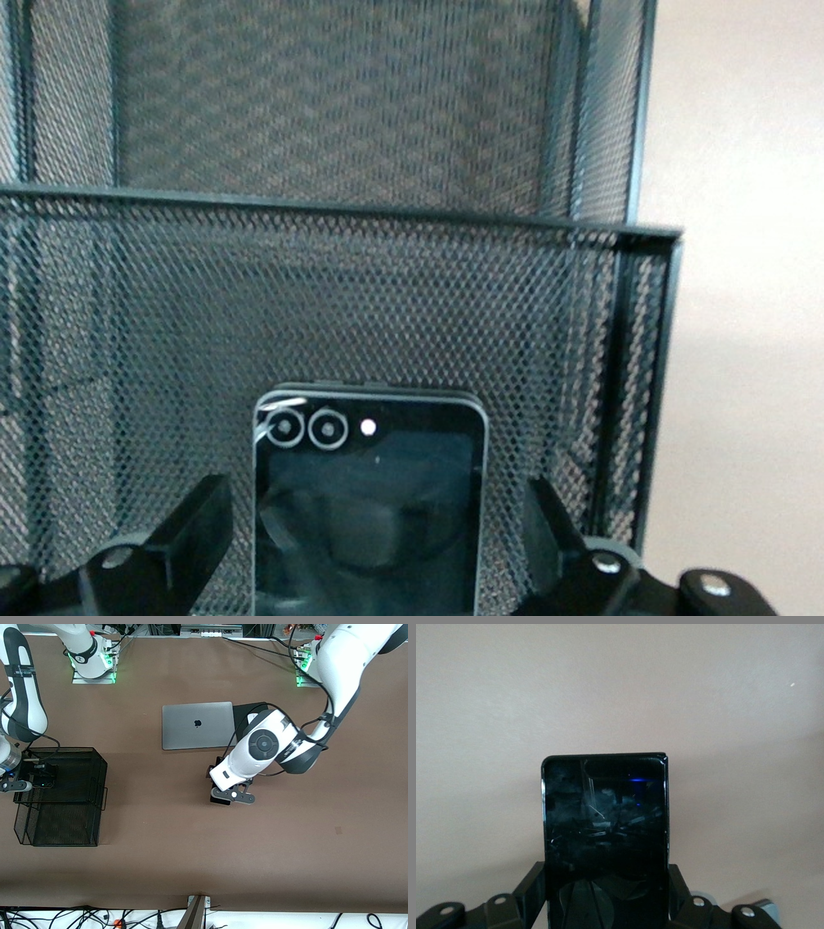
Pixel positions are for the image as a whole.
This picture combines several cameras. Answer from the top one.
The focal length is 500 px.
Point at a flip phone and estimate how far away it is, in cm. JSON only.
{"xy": [368, 514], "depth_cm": 15.2}
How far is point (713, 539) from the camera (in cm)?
30.7
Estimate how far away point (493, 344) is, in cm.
28.3
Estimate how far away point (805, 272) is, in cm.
28.7
